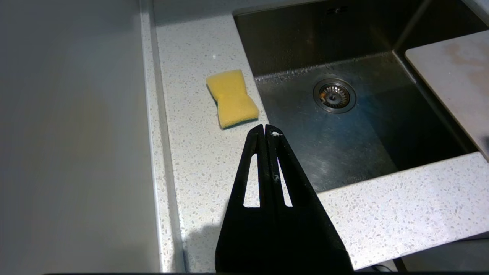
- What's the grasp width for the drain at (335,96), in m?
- 0.114 m
